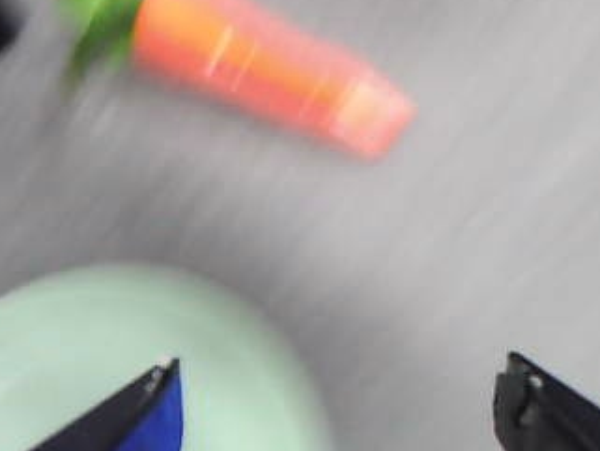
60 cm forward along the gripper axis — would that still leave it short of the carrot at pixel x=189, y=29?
No.
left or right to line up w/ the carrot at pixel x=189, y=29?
left
